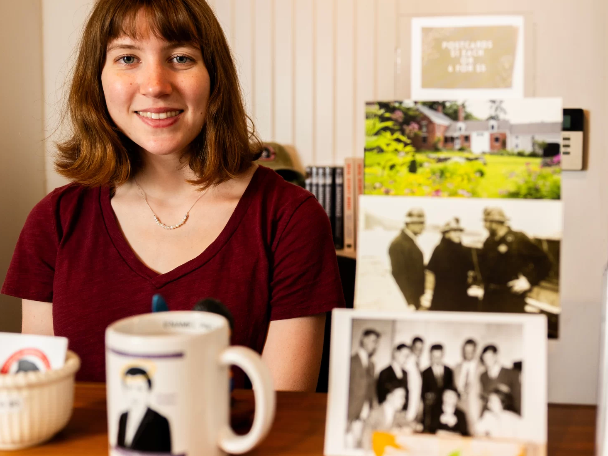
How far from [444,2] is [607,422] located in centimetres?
232

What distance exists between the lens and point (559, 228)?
562mm

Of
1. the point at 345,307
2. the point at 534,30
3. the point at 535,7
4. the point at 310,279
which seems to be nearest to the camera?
the point at 534,30

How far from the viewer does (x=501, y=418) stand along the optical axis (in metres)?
0.54

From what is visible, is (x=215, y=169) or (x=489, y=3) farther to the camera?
(x=489, y=3)

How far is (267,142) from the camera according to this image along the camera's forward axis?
268cm

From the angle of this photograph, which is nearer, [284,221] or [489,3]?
[284,221]

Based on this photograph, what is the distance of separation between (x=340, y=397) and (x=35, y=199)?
2103mm

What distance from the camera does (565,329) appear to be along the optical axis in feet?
7.34

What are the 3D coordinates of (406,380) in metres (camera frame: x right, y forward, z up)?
(0.09, 0.56, -0.14)

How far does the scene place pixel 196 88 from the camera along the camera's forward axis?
1169 millimetres

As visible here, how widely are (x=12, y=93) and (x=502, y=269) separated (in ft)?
6.61

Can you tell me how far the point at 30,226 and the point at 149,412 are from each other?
86cm

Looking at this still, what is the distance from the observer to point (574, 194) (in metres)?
2.45

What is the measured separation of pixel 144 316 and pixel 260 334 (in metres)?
0.61

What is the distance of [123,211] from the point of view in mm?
1240

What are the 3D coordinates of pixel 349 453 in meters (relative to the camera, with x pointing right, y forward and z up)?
(0.04, 0.55, -0.20)

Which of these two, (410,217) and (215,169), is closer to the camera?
(410,217)

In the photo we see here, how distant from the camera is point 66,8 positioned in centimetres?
242

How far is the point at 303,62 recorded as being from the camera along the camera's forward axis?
2678 mm

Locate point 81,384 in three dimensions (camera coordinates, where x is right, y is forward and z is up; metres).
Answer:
(-0.26, 0.74, -0.18)

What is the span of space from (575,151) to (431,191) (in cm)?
207

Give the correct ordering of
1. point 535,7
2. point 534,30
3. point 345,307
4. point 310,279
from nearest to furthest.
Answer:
1. point 534,30
2. point 310,279
3. point 345,307
4. point 535,7
